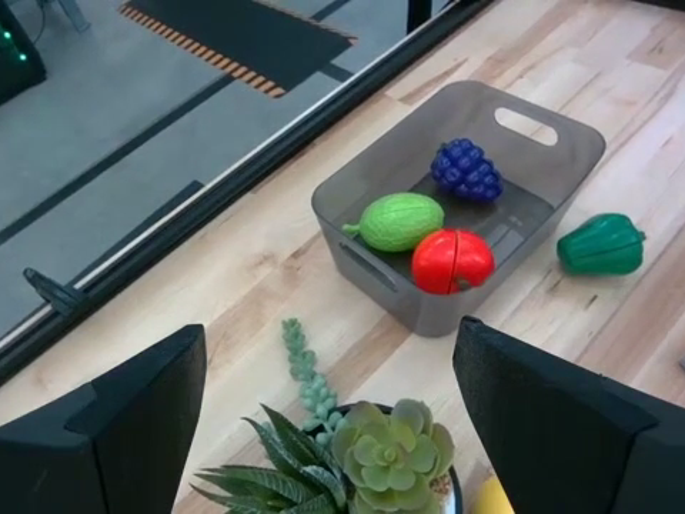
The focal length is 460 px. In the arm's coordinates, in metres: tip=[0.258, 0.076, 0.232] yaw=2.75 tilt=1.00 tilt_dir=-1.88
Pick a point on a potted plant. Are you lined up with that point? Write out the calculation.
Potted plant: at (360, 463)
Where the gripper would land if lowered straight down: (344, 484)
Error right in the image ≈ 0.009 m
Error up in the image ≈ 0.010 m
Image right, in the arm's axes = (cos(yaw), sin(yaw)) = (cos(2.75), sin(2.75)) = (-0.924, 0.382)
Image up, in the arm's axes = (-sin(yaw), cos(yaw)) = (-0.382, -0.924)
Move = error right × image right + error up × image up = 0.009 × (-0.924, 0.382) + 0.010 × (-0.382, -0.924) = (-0.012, -0.006) m
New position = tip + move = (0.258, 0.076) + (-0.012, -0.006) = (0.246, 0.070) m
Length of the move = √((-0.012)² + (-0.006)²) = 0.013 m
Lined up (within 0.02 m)? 0.013 < 0.02, so yes
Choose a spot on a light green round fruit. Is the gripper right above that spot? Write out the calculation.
Light green round fruit: at (404, 214)
Where the gripper would land if lowered straight down: (344, 484)
Error right in the image ≈ 0.061 m
Error up in the image ≈ 0.203 m
Image right, in the arm's axes = (cos(yaw), sin(yaw)) = (cos(2.75), sin(2.75)) = (-0.924, 0.382)
Image up, in the arm's axes = (-sin(yaw), cos(yaw)) = (-0.382, -0.924)
Move = error right × image right + error up × image up = 0.061 × (-0.924, 0.382) + 0.203 × (-0.382, -0.924) = (-0.134, -0.164) m
New position = tip + move = (0.258, 0.076) + (-0.134, -0.164) = (0.124, -0.088) m
Length of the move = √((-0.134)² + (-0.164)²) = 0.212 m
Lined up (within 0.02 m)? 0.212 ≥ 0.02, so no
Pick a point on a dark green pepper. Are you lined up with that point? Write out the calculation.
Dark green pepper: at (601, 249)
Where the gripper would land if lowered straight down: (344, 484)
Error right in the image ≈ 0.198 m
Error up in the image ≈ 0.159 m
Image right, in the arm's axes = (cos(yaw), sin(yaw)) = (cos(2.75), sin(2.75)) = (-0.924, 0.382)
Image up, in the arm's axes = (-sin(yaw), cos(yaw)) = (-0.382, -0.924)
Move = error right × image right + error up × image up = 0.198 × (-0.924, 0.382) + 0.159 × (-0.382, -0.924) = (-0.244, -0.071) m
New position = tip + move = (0.258, 0.076) + (-0.244, -0.071) = (0.014, 0.005) m
Length of the move = √((-0.244)² + (-0.071)²) = 0.254 m
Lined up (within 0.02 m)? 0.254 ≥ 0.02, so no
